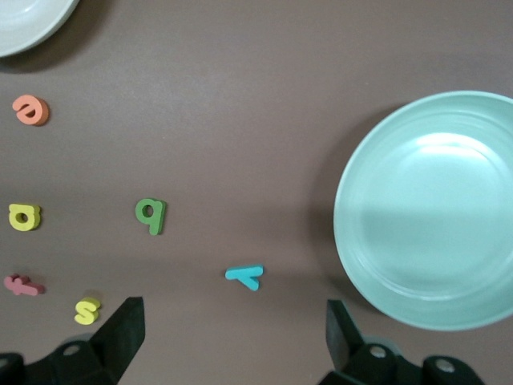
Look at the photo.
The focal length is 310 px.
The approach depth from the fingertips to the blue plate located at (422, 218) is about 11.2 centimeters.
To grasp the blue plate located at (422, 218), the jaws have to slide right.
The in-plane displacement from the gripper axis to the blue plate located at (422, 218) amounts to 15.8 centimeters right and 2.5 centimeters up.
